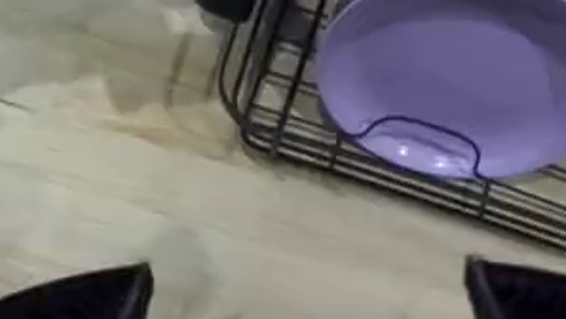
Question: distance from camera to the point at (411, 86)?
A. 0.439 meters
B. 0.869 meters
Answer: A

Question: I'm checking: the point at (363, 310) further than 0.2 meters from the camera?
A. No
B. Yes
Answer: B

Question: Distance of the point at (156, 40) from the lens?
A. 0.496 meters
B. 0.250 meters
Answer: A

